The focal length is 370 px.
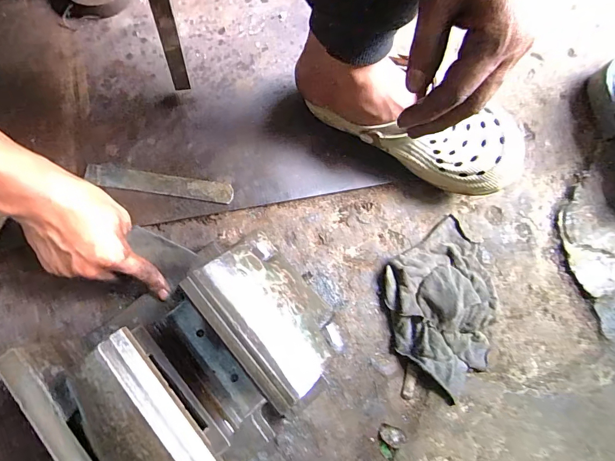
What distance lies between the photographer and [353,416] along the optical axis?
0.39 metres

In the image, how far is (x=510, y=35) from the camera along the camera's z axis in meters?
0.21

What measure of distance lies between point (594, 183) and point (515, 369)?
245 mm

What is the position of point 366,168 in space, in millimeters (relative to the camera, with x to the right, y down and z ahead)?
(70, -75, 450)

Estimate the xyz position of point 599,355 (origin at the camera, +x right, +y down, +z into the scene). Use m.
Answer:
(0.319, 0.137, 0.426)

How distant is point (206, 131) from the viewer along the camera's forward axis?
440mm

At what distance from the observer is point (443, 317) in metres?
0.40

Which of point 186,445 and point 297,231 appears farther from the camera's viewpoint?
point 297,231

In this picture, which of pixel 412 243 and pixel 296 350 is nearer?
pixel 296 350

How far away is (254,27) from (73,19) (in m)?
0.23

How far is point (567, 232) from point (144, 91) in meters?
0.53

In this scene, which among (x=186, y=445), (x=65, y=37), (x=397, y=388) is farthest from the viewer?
(x=65, y=37)

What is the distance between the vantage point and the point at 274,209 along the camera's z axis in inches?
17.00

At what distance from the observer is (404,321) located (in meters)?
0.40

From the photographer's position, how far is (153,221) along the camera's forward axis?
0.40m

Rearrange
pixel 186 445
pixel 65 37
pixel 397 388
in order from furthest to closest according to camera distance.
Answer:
pixel 65 37, pixel 397 388, pixel 186 445

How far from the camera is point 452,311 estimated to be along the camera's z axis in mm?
397

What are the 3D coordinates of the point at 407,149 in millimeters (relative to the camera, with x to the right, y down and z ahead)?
(106, -87, 403)

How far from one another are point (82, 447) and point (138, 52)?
0.44m

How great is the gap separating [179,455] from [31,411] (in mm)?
120

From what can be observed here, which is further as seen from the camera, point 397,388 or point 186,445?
point 397,388

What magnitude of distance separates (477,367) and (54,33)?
0.65 m

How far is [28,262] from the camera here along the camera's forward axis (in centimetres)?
38.2
